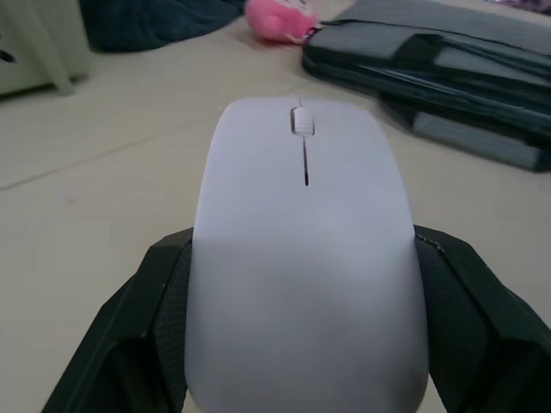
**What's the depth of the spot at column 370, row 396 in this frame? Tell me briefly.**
Depth: 71 millimeters.

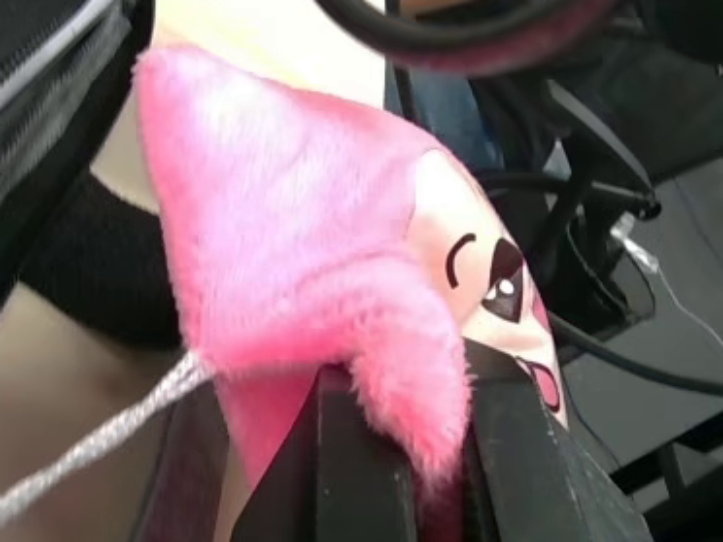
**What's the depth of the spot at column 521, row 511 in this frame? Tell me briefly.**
Depth: 61 millimeters.

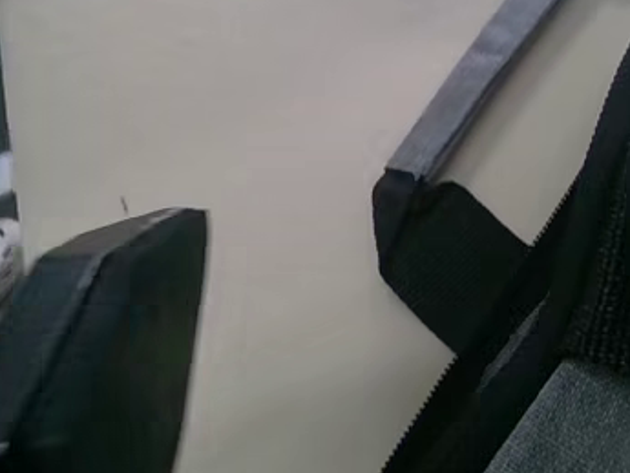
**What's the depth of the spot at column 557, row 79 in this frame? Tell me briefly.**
Depth: 200 millimeters.

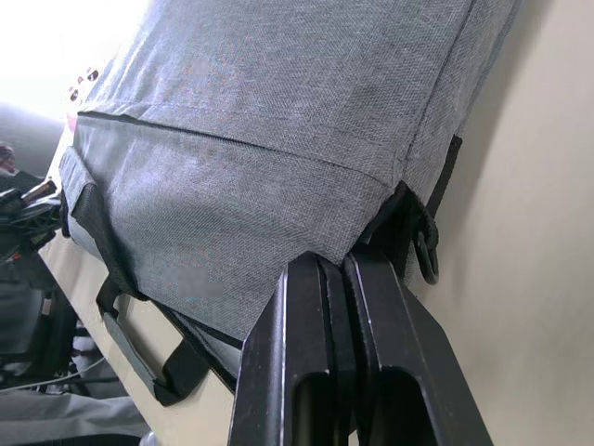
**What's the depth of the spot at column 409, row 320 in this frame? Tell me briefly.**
Depth: 63 millimeters.

